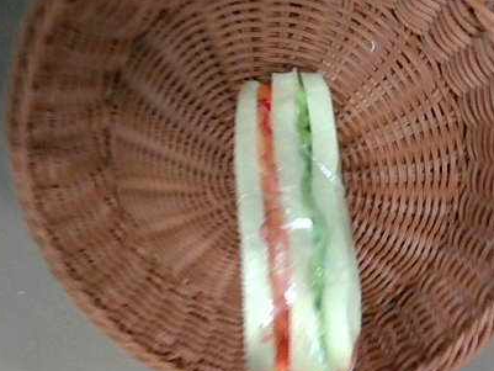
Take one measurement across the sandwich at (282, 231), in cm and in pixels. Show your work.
Actual size ≈ 5.2 cm
Edge pixels: (239, 234), (351, 228)
Size in pixels = √((351 - 239)² + (234 - 228)²) = 112 px
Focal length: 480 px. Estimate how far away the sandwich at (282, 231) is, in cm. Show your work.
Distance from the camera = focal length · actual size / size in pixels = 480 · 5.2 / 112 = 22.3 cm
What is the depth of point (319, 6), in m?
0.243
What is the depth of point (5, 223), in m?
0.357
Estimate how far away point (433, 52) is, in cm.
23.8
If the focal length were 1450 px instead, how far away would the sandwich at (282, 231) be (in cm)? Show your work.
Distance from the camera = focal length · actual size / size in pixels = 1450 · 5.2 / 112 = 67.3 cm
